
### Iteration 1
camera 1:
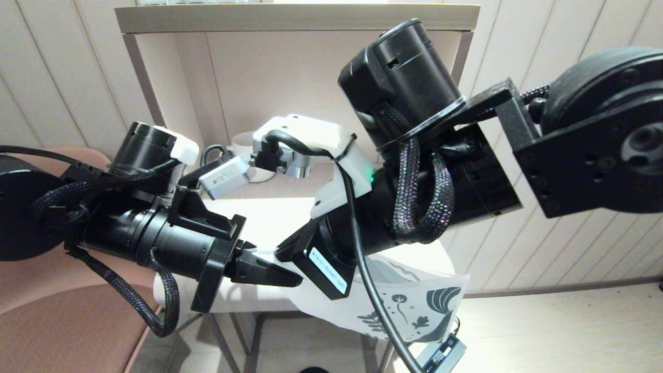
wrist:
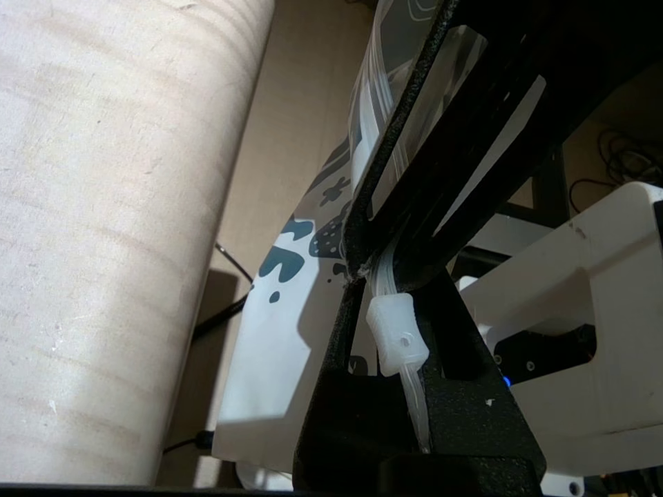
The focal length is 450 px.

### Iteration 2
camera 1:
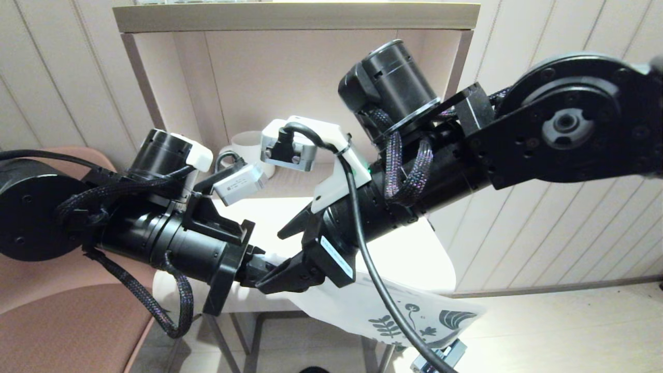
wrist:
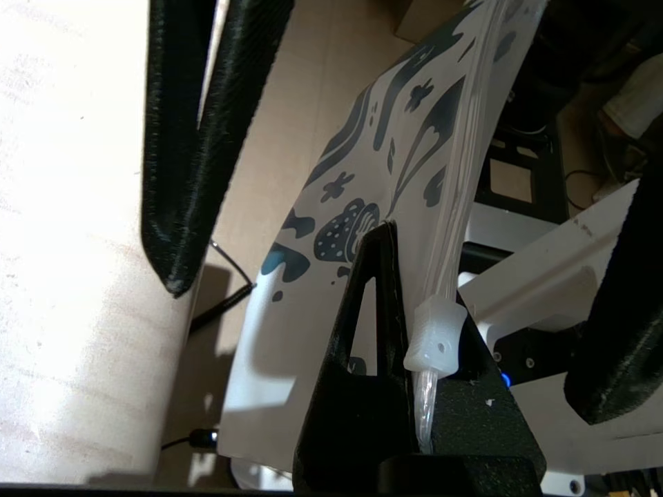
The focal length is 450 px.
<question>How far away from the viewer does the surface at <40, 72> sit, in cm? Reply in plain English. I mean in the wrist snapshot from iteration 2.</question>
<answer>About 21.0 cm.</answer>
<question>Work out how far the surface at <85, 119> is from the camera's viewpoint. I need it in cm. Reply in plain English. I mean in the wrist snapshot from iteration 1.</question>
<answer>Roughly 22.1 cm from the viewpoint.</answer>
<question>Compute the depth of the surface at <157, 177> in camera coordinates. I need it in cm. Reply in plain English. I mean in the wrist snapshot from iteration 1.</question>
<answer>Depth: 22.2 cm.</answer>
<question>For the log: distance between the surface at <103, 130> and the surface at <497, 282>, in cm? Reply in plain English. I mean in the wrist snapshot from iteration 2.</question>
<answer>roughly 29.4 cm</answer>
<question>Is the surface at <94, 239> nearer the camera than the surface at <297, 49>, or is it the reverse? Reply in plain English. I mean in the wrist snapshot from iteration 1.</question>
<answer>Closer: the surface at <94, 239></answer>
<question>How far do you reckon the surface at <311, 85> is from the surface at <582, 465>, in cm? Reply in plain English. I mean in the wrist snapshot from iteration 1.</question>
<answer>About 121.1 cm.</answer>
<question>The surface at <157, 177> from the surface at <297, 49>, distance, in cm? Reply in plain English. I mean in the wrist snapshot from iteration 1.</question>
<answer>Looks like 128.0 cm.</answer>
